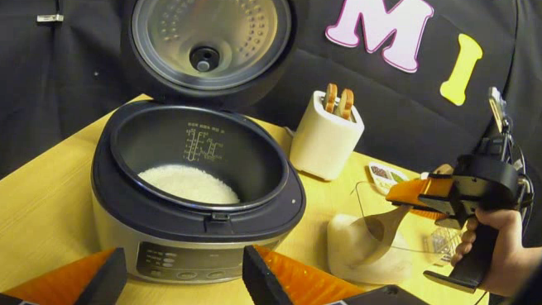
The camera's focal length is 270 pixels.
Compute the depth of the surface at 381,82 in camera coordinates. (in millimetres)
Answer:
817 mm
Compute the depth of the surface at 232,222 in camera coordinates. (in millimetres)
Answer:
215 mm
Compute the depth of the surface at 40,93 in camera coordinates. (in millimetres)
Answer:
624 mm
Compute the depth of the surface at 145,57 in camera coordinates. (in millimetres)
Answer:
296 mm
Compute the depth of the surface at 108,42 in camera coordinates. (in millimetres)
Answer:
668 mm
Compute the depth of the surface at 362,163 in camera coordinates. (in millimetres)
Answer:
798 mm
